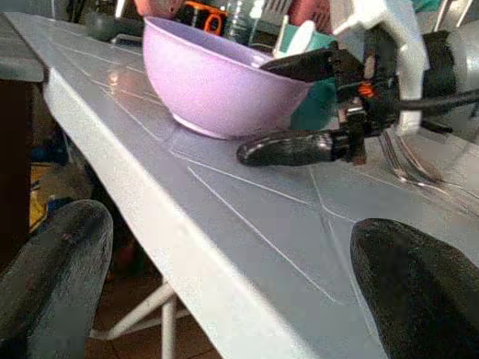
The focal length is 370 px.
1. I need the width of the lilac bowl at (207, 78). I need it in mm.
118 millimeters
2. Report the depth value at the lilac bowl at (207, 78). I need it in mm.
254 millimeters
